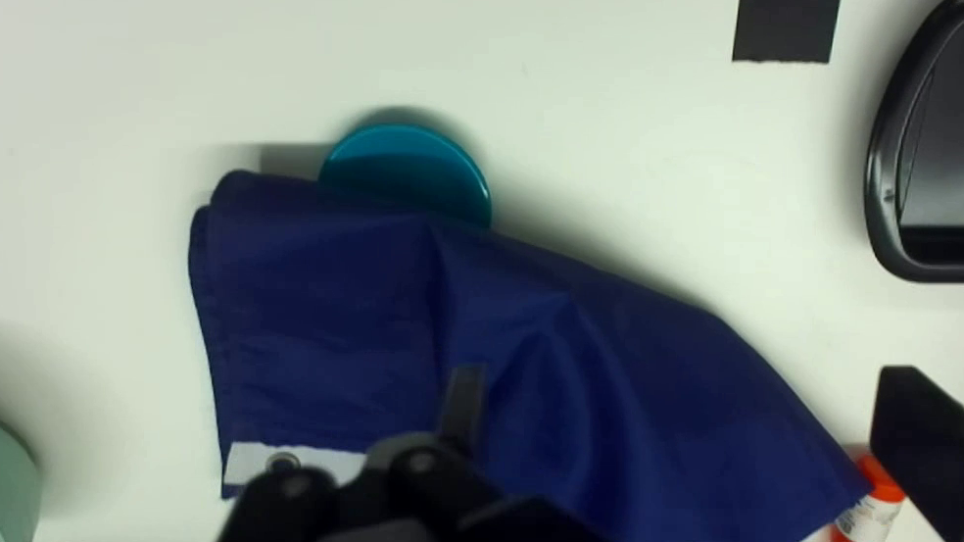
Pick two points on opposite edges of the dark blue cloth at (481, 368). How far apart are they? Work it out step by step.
Actual size ≈ 38.1 cm
Endpoints: (201, 330), (813, 414)
Apparent size = √((813 - 201)² + (414 - 330)²) = 618 px
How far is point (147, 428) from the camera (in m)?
0.513
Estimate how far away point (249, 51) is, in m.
0.390
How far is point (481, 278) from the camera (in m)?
0.372
